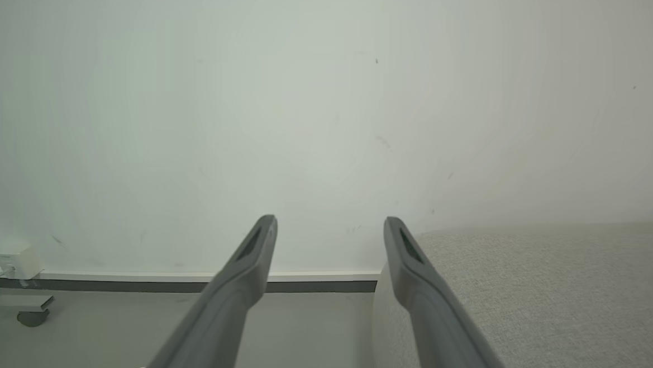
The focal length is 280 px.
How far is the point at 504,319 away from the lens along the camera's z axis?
24.8cm

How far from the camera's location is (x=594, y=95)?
0.543m

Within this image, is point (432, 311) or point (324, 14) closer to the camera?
point (432, 311)

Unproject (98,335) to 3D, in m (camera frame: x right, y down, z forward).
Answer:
(-0.583, 0.383, 0.653)

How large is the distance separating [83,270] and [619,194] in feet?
4.800

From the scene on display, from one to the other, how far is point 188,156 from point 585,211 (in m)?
0.971

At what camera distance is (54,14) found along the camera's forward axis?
0.556m

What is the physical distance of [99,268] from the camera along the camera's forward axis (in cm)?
77.6

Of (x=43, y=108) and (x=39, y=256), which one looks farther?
(x=39, y=256)

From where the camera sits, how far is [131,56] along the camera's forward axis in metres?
0.579

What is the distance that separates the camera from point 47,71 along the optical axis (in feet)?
1.951

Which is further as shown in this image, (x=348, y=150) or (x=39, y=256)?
(x=39, y=256)

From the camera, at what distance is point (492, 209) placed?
2.131 ft

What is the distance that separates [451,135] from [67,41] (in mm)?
830

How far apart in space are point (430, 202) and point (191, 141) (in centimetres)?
57.4

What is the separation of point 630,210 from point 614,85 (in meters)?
0.330

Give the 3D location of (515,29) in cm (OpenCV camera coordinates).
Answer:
(35.9, -29.3, 51.9)

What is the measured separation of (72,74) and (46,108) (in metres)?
0.115

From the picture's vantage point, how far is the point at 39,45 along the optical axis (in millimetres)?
578

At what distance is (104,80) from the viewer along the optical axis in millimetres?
597

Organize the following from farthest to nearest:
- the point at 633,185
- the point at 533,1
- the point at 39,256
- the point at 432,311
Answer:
the point at 39,256 → the point at 633,185 → the point at 533,1 → the point at 432,311

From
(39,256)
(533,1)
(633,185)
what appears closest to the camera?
(533,1)

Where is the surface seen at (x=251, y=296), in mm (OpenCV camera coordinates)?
(-24, 35, 83)
